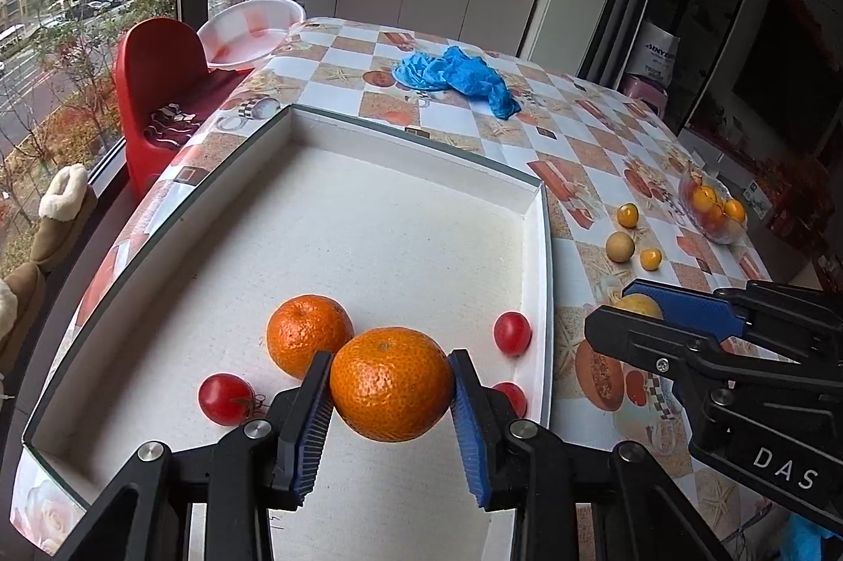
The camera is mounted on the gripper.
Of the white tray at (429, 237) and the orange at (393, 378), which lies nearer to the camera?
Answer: The nearer one is the orange.
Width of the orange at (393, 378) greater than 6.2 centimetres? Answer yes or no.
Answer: no
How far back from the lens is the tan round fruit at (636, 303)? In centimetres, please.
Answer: The depth is 12.2 centimetres.
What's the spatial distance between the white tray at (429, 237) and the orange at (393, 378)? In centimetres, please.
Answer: About 15.7 centimetres apart.
